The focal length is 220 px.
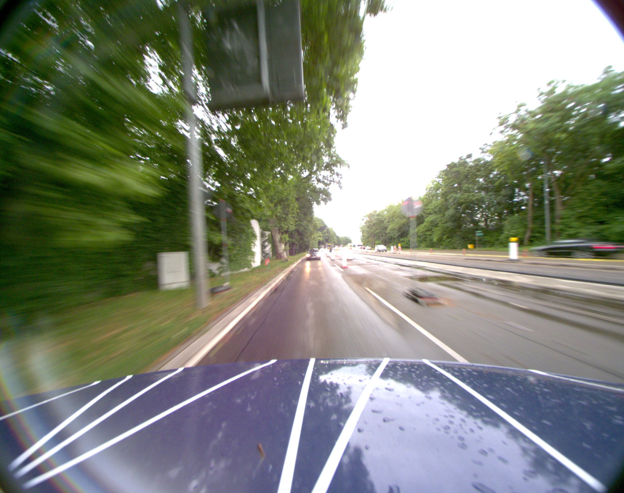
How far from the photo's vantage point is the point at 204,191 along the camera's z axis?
17.2 ft

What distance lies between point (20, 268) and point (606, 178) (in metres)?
38.6

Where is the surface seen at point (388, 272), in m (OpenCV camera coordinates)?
(4.44, 1.39, 12.99)

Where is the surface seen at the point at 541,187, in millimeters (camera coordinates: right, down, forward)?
(26740, -7148, 25707)

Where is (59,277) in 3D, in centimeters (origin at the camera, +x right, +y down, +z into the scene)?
(-457, 51, 395)

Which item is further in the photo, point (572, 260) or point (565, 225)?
point (565, 225)

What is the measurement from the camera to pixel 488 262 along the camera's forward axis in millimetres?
14990

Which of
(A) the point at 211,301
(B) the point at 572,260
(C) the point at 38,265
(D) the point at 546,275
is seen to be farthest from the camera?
(B) the point at 572,260

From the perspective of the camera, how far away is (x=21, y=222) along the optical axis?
11.8 ft

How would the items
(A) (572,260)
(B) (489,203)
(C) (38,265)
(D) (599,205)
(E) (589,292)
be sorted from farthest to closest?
(B) (489,203), (D) (599,205), (A) (572,260), (E) (589,292), (C) (38,265)

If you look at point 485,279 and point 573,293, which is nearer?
point 573,293

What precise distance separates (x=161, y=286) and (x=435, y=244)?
170ft

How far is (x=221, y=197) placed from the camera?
10155 mm

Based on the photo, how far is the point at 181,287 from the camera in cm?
783

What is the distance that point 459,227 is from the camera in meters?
41.1

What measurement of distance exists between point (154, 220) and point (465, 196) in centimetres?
3733

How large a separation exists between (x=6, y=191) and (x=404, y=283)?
35.2 feet

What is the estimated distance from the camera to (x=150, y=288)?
7.71m

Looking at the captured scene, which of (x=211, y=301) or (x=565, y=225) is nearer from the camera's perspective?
(x=211, y=301)

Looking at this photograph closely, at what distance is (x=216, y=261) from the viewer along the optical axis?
1305cm

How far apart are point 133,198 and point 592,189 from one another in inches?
1318

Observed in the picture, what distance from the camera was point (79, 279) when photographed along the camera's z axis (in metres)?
5.77

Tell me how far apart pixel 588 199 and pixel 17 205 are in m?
35.0
